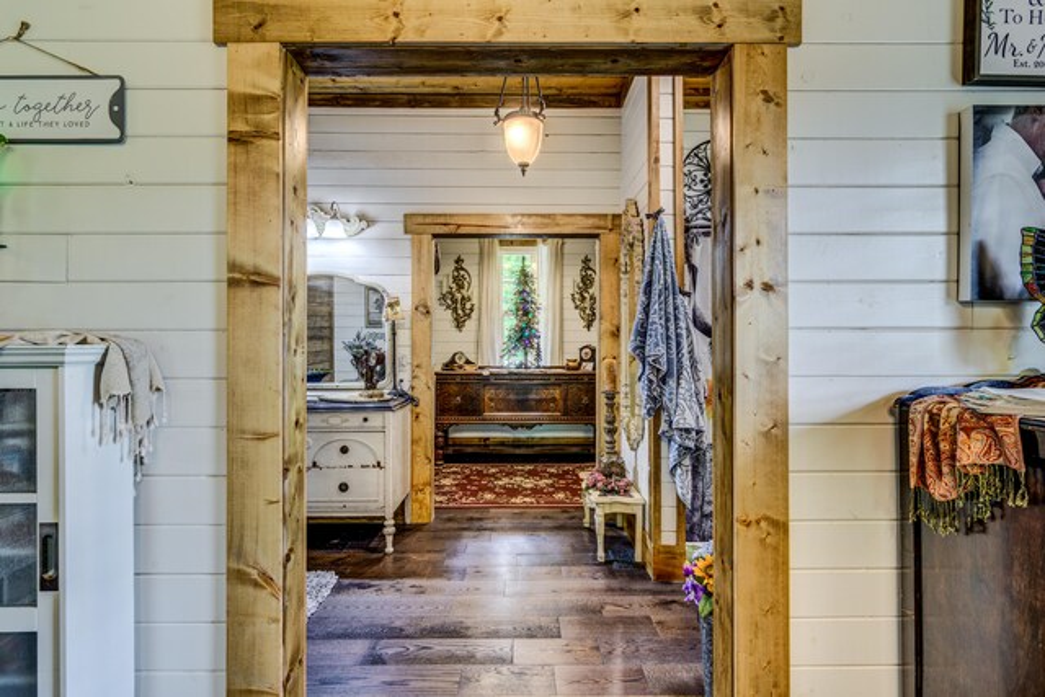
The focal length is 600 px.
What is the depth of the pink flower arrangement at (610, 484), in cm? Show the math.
Endpoints: (581, 480), (632, 486)
Real span ≈ 31.1 cm
Span in the image = √((632 - 581)² + (486 - 480)²) = 51 px
Depth = focal length × real span / span in the image = 600 × 31.1 / 51 = 365.9 cm
